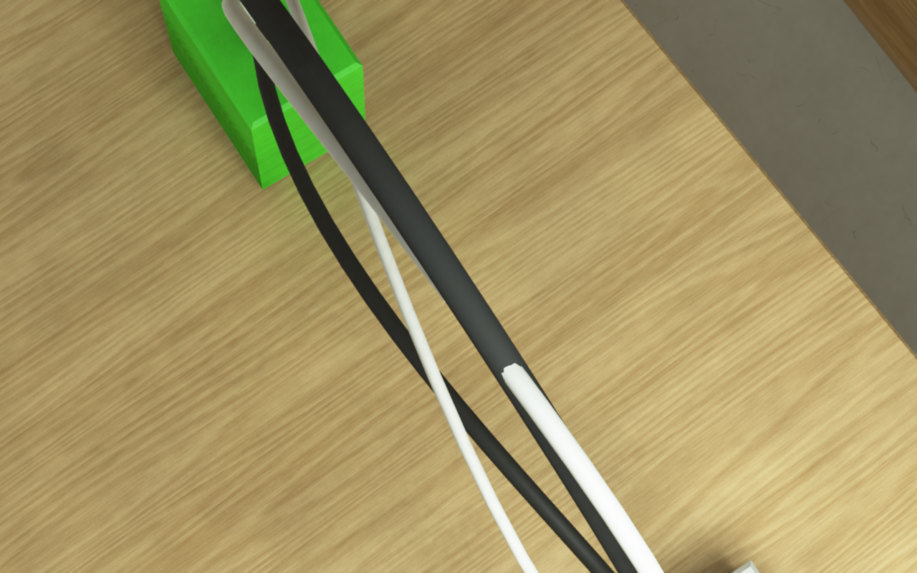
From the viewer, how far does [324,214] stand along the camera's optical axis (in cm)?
78.1

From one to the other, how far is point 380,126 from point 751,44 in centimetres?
72.1

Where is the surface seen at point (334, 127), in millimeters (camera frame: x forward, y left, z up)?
(623, 35, 45)

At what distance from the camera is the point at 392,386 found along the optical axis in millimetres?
908

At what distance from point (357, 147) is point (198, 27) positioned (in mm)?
268

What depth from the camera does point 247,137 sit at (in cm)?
88.1

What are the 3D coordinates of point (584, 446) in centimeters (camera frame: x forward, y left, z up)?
(90.2, -5.2, -6.6)

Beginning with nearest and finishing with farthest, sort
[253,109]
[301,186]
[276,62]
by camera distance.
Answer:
[276,62] < [301,186] < [253,109]

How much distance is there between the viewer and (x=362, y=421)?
2.963 feet

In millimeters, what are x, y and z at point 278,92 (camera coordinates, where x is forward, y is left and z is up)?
(863, 71, 76)

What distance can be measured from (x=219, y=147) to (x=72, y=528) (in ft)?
0.568

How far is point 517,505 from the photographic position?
0.895 metres

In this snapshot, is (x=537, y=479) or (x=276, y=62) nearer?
(x=276, y=62)

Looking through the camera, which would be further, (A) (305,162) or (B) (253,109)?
(A) (305,162)

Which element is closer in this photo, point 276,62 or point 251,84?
point 276,62

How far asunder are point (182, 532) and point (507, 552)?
0.132m

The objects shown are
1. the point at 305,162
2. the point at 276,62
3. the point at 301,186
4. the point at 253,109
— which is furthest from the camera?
the point at 305,162

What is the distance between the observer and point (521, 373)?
630 mm

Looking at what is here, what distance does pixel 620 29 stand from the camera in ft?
3.135

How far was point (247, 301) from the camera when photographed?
0.916 metres

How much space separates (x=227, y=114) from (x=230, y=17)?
14.7 cm

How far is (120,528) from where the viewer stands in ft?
2.913
